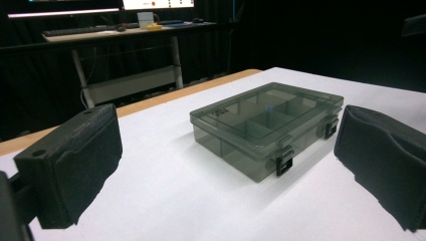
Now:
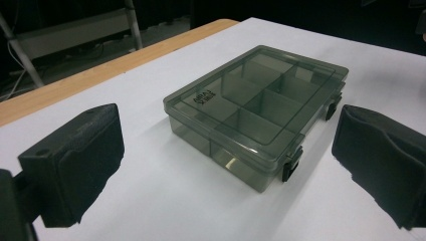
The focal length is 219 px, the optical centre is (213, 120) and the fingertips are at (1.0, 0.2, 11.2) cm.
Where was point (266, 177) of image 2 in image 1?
[259, 164]
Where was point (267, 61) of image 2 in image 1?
[277, 93]
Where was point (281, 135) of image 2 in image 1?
[272, 134]
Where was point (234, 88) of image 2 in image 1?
[247, 109]
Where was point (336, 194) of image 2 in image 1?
[322, 188]
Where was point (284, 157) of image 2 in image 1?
[275, 151]
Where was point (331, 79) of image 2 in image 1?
[324, 104]
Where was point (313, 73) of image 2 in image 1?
[316, 102]
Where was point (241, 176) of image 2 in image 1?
[244, 171]
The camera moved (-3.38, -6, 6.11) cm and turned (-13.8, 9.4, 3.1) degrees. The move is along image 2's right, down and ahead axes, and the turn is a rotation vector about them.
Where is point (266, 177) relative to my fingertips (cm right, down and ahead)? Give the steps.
Same point in image 1: (259, 164)
Lens distortion: small
Without the rotation = (259, 164) rotated by (13.8, -9.4, -3.1) degrees = (223, 109)
Shift in y = 109 - 177 = -68 px
Pixels from centre = 109 - 120 = -11 px
Depth = (focal length * move down - pixels from centre * move ahead) / shift = (219 * (-6) - (-11) * 6.11) / (-68) = (-1314 - (-67.21)) / (-68) = -1246.79 / (-68) = 18.3 cm
Right of the camera = (x - centre x) * depth / focal length = (266 - 213) * 18.3 / 219 = 4.4 cm
Down from the camera = (y - centre y) * depth / focal length = (177 - 120) * 18.3 / 219 = 4.8 cm
From the fingertips = (right, down, depth) - fingertips = (4.4, 4.8, 18.3) - (1.0, 0.2, 11.2) = (3.4, 4.6, 7.1) cm
Between the fingers? no
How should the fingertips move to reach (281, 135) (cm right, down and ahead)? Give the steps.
Same point in image 1: (272, 134)
Lens distortion: small
Without the rotation = (272, 134) rotated by (13.8, -9.4, -3.1) degrees = (234, 79)
Shift in y = 79 - 135 = -56 px
Pixels from centre = 79 - 120 = -41 px
Depth = (focal length * move down - pixels from centre * move ahead) / shift = (219 * (-6) - (-41) * 6.11) / (-56) = (-1314 - (-250.51)) / (-56) = -1063.49 / (-56) = 19.0 cm
Right of the camera: about 6.0 cm
Down from the camera: about 1.2 cm
From the fingertips = (right, down, depth) - fingertips = (6.0, 1.2, 19.0) - (1.0, 0.2, 11.2) = (5.0, 1.0, 7.8) cm
Between the fingers? no
